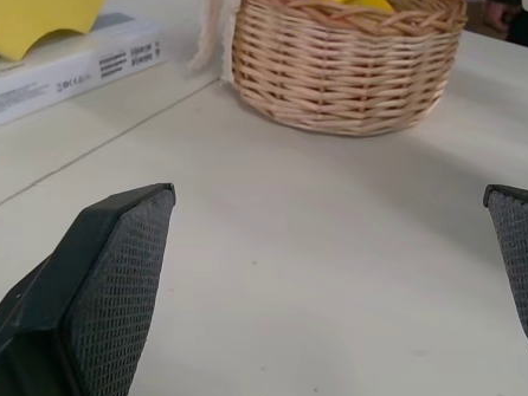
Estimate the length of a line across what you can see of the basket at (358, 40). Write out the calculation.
Actual size ≈ 17.7 cm
Opposite edges: (234, 29), (457, 49)
Size in pixels = √((457 - 234)² + (49 - 29)²) = 224 px
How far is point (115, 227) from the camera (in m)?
0.073
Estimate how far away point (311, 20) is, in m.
0.324
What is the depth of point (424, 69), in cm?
35.6
